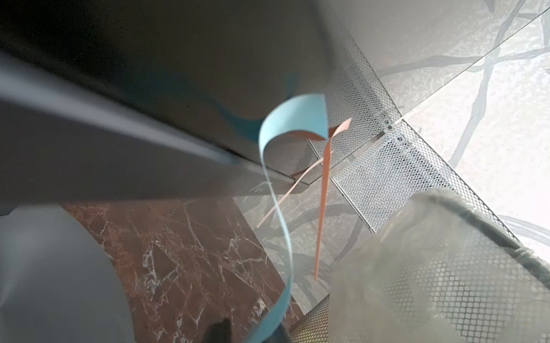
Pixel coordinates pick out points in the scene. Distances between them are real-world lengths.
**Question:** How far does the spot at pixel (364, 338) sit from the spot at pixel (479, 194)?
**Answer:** Measured in 3D, the distance from the spot at pixel (479, 194) to the spot at pixel (364, 338) is 22 in.

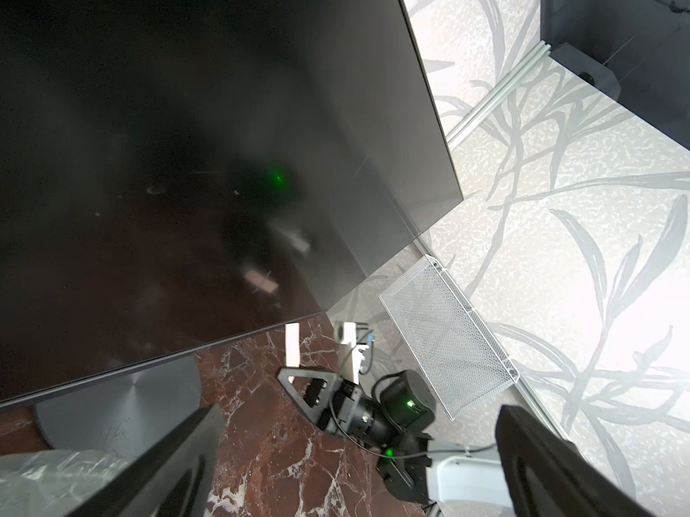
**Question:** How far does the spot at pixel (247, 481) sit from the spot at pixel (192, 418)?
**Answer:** Measured in 3D, the distance from the spot at pixel (192, 418) to the spot at pixel (247, 481) is 20 in.

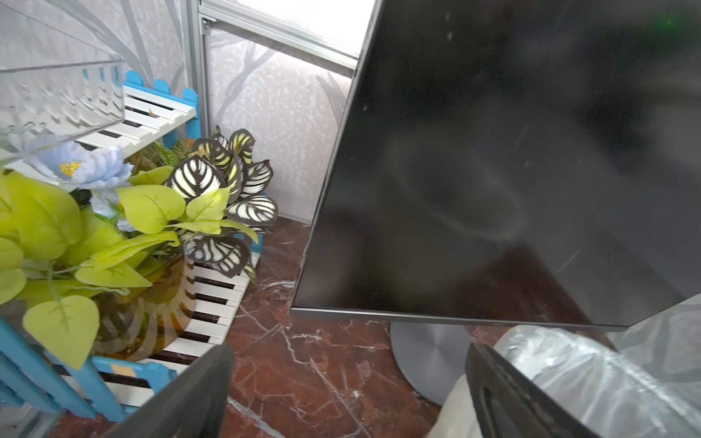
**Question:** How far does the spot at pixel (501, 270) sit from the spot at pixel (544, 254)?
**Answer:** Measured in 3D, the distance from the spot at pixel (544, 254) to the spot at pixel (501, 270) is 2 in.

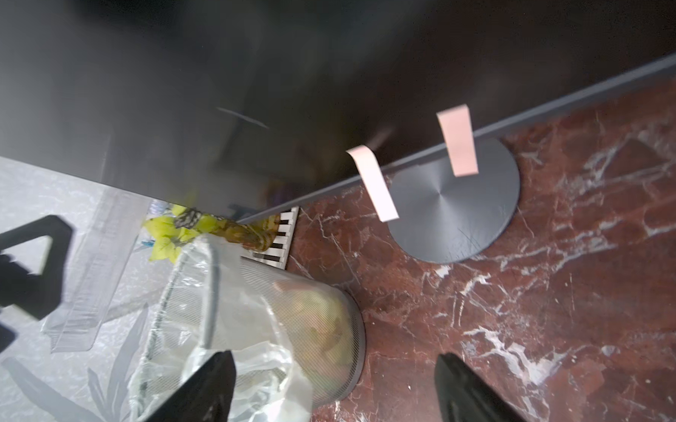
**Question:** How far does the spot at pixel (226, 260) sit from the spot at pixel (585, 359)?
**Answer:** Measured in 3D, the distance from the spot at pixel (585, 359) to the spot at pixel (226, 260) is 15 in.

